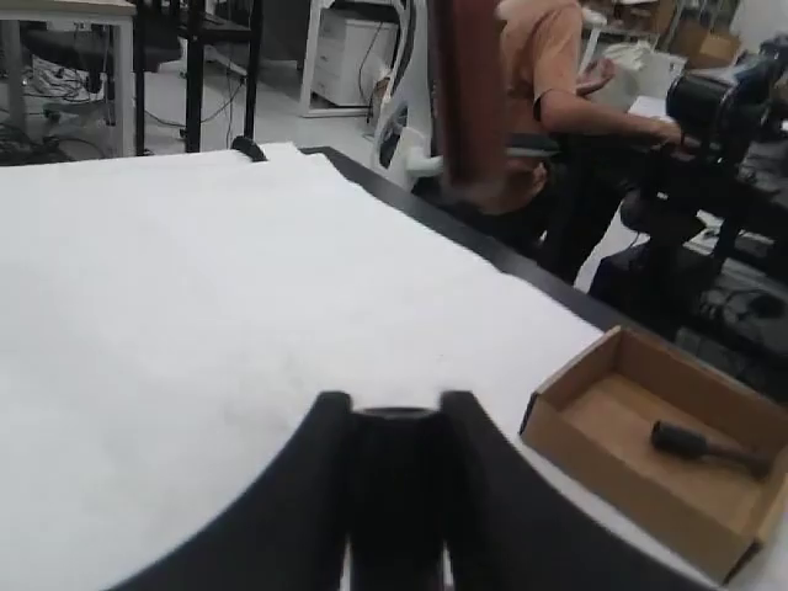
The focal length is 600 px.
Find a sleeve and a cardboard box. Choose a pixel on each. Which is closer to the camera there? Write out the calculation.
Sleeve: pixel (554, 60), depth ≈ 138.6 cm
Cardboard box: pixel (589, 419), depth ≈ 46.5 cm
Comparison: 46.5 < 138.6
Closer to the camera: cardboard box
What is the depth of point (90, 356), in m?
0.420
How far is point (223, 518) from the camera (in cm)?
7.5
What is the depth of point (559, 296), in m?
0.642
